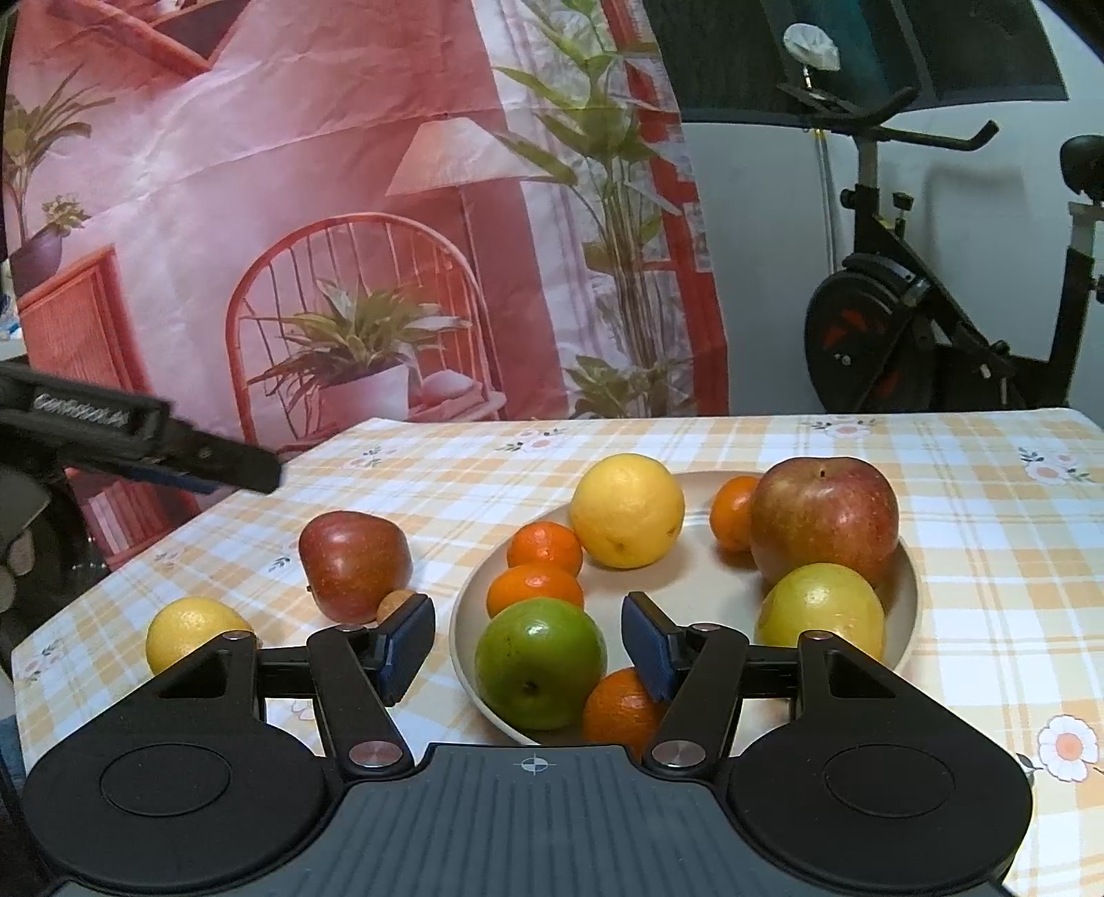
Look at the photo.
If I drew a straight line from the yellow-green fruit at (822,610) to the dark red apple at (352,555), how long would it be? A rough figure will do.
20 cm
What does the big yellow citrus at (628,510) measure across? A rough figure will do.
5 cm
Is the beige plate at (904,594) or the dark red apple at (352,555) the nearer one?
The beige plate
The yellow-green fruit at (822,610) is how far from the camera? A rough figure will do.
13 cm
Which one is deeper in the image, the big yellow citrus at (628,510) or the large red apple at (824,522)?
The big yellow citrus
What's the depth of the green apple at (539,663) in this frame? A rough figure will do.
15 cm
